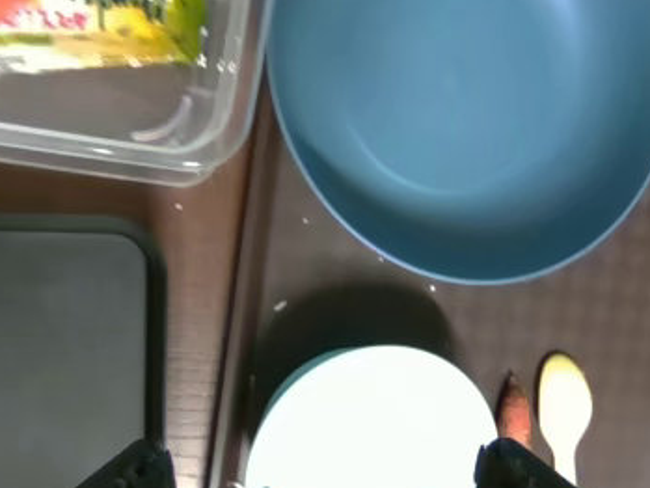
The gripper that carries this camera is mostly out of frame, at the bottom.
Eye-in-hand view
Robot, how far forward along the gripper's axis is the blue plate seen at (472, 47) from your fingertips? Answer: 0.26 m
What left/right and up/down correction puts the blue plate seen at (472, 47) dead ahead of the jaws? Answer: right: 0.08 m, up: 0.03 m
